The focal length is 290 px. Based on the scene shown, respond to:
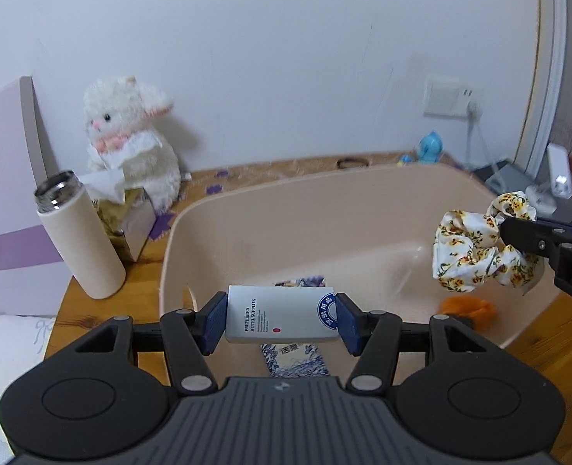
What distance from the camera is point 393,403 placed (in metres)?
0.052

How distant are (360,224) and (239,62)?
1.119 feet

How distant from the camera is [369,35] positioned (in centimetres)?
42.0

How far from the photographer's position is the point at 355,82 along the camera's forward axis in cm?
47.8

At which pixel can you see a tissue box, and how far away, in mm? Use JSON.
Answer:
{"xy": [132, 221], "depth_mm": 350}

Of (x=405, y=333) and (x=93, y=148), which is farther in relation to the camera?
(x=93, y=148)

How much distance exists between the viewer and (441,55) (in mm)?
451

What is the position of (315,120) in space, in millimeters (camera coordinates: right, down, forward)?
(57, -211, 519)

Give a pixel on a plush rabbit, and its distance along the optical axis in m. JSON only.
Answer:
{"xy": [130, 147], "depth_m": 0.360}

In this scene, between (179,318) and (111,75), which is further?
(111,75)

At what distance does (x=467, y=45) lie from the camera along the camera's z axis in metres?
0.435

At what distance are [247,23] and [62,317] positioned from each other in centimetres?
51.6

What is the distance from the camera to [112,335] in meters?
0.082

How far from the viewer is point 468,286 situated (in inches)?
5.98

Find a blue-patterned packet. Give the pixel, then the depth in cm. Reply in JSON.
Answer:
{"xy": [295, 358], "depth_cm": 22.7}

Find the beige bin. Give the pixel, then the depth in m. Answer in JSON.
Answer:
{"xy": [243, 224], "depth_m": 0.270}

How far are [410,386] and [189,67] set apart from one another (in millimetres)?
513

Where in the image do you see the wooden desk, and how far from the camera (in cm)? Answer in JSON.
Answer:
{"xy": [142, 271], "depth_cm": 34.2}

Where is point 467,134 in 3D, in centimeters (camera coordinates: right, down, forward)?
(44.7, -23.8, 58.2)

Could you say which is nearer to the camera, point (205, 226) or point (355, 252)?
point (205, 226)

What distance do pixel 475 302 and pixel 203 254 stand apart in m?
0.278

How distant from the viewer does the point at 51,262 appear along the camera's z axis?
1.522 feet

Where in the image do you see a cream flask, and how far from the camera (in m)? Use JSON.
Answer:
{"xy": [82, 244], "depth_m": 0.256}
